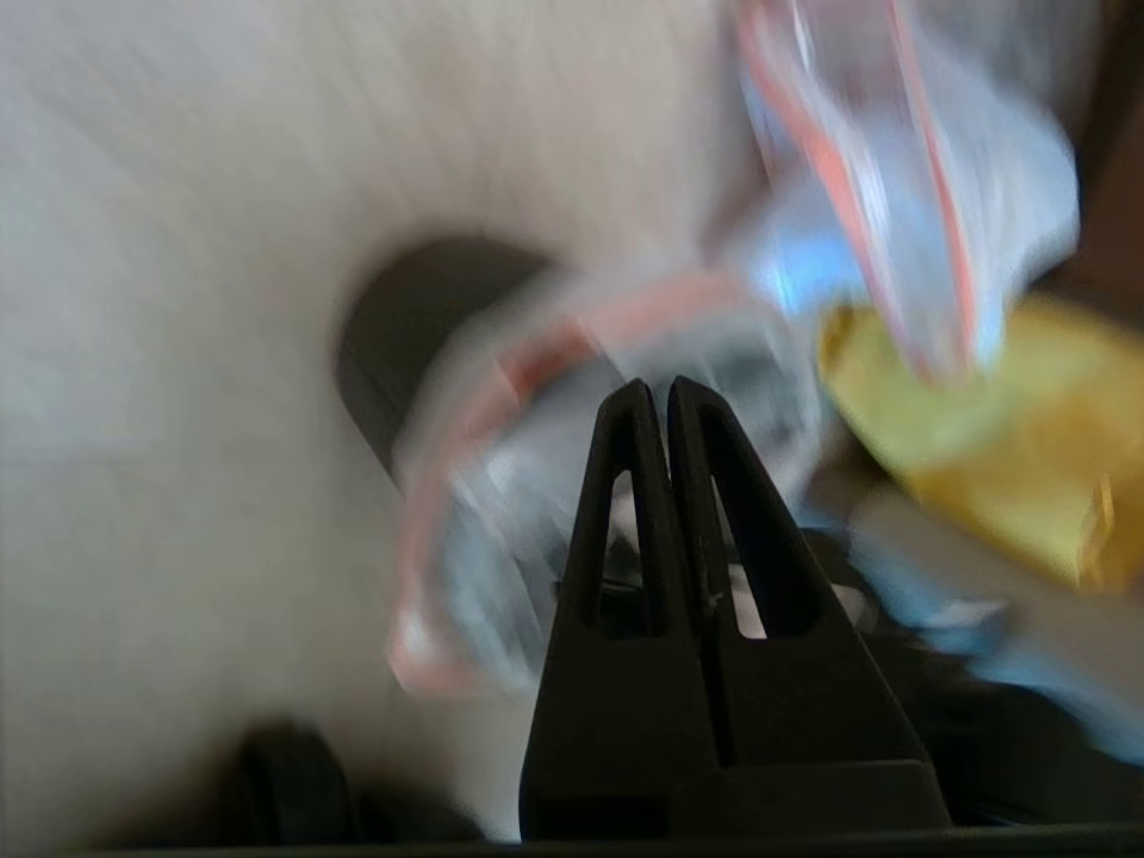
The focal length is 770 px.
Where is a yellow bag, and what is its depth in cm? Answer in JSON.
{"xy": [1026, 477], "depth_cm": 74.5}
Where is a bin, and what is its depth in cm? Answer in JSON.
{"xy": [406, 322], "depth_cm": 48.6}
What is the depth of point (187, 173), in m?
0.49
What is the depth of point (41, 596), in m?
0.54
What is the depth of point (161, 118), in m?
0.47
